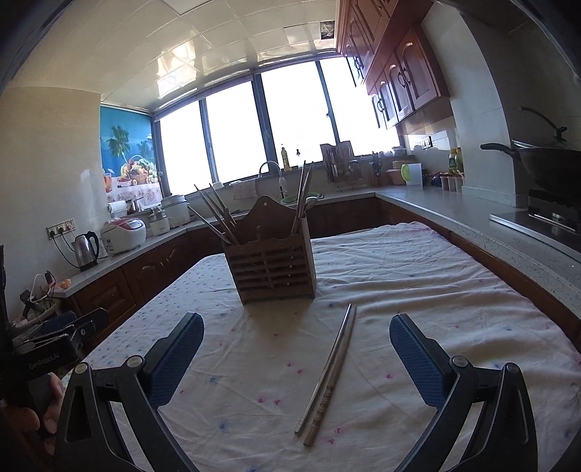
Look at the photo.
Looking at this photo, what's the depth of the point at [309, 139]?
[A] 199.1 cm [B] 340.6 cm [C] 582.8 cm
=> A
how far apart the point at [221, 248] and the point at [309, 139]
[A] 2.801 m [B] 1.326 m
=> B
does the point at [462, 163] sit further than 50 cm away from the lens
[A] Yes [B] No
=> A
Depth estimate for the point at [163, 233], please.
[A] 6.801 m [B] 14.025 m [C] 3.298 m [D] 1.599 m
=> D
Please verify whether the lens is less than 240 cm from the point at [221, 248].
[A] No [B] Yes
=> B
